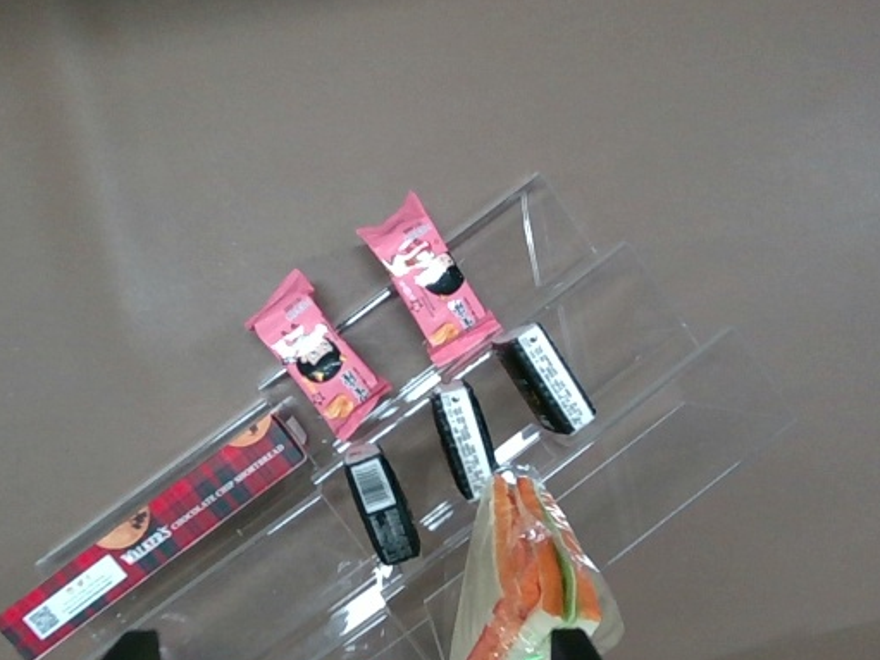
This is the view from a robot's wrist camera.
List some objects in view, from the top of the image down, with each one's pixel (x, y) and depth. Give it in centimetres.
1. pink snack packet: [453, 323], 50.0 cm
2. pink snack packet: [290, 324], 49.0 cm

